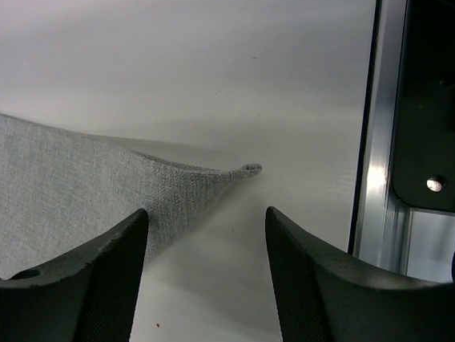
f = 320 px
[request] How far away from the fingertips is the cloth seen at x=34, y=189? Report lengths in meters.
[reply] 0.158
